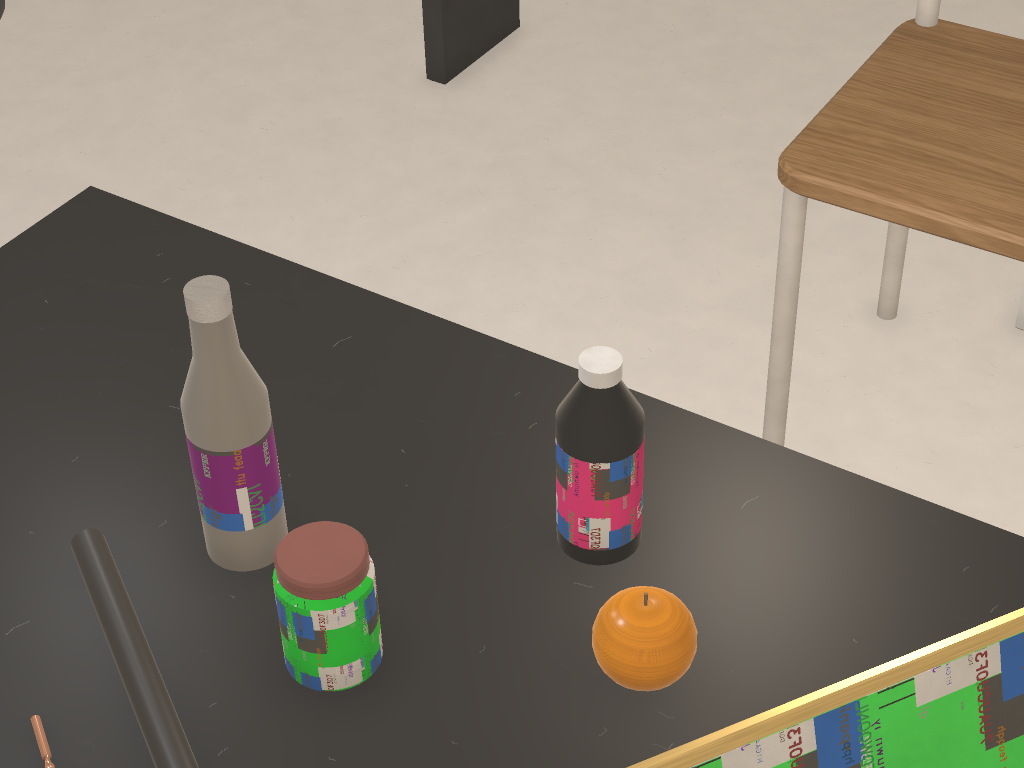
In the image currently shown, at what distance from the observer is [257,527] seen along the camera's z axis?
1.274 metres

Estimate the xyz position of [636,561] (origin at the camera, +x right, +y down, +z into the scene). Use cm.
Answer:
(9.0, 12.8, 129.5)

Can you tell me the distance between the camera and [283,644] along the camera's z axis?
1.200 metres

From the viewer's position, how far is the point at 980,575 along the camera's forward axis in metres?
1.276

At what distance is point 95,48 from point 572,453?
87.07 inches

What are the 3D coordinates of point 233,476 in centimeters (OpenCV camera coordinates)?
(-19.2, 6.4, 123.8)

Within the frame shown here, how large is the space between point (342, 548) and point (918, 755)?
0.401 metres

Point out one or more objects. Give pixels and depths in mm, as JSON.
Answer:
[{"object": "jar", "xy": [327, 606], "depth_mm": 1150}]

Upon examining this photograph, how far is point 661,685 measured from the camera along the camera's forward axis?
1.176 metres

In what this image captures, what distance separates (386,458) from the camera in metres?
1.388

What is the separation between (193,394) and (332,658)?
200 mm

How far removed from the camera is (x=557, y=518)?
51.06 inches

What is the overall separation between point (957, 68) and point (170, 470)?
1.200 m

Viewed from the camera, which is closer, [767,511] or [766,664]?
[766,664]

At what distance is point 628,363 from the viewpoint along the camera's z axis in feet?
8.110

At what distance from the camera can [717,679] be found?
1207 millimetres

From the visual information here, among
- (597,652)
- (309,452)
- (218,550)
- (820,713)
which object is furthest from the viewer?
(309,452)
